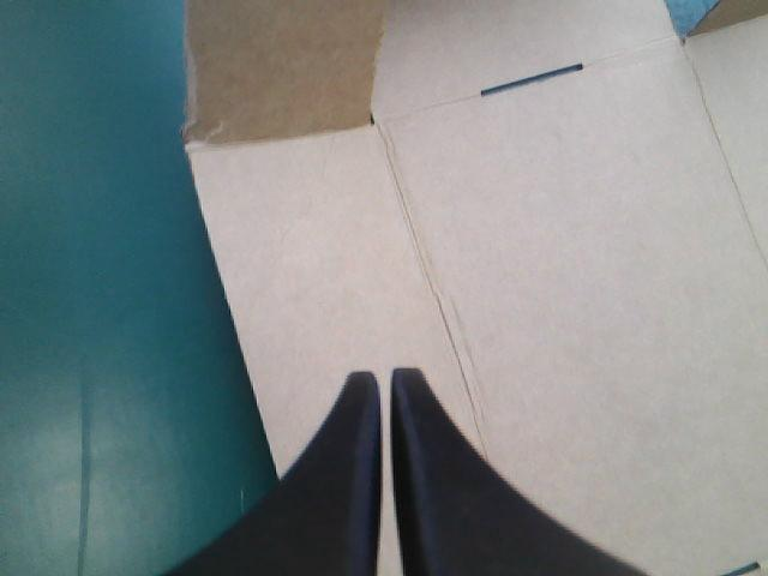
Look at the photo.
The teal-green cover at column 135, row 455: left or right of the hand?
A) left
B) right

A)

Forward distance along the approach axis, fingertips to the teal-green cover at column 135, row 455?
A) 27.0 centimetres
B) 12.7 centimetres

B)

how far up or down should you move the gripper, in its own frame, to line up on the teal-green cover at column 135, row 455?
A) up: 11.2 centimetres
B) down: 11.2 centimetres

B)

